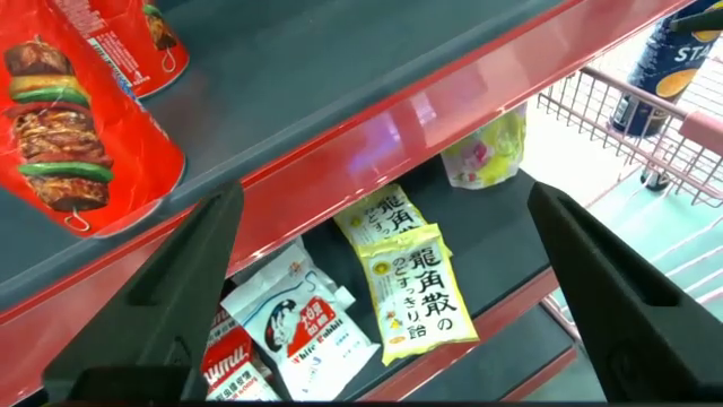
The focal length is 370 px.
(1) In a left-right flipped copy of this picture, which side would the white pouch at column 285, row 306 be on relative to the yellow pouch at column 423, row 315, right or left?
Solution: Right
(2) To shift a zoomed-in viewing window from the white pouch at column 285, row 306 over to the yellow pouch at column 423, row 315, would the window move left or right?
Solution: Right
